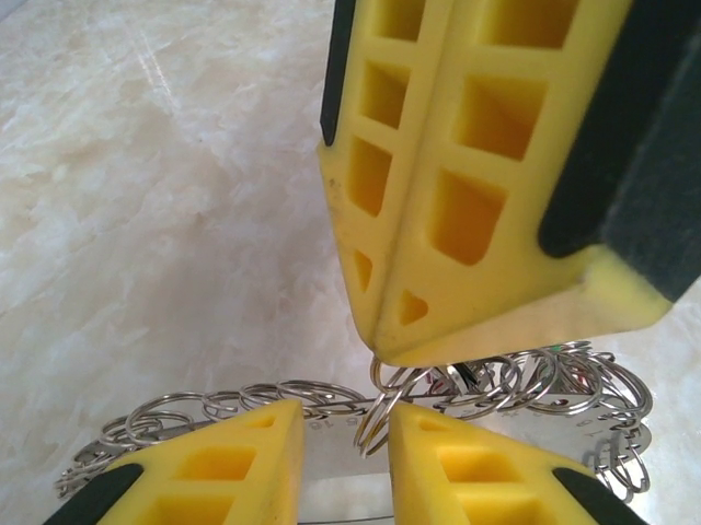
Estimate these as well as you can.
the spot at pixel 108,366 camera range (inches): 9
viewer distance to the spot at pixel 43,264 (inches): 11
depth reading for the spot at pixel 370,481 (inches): 8
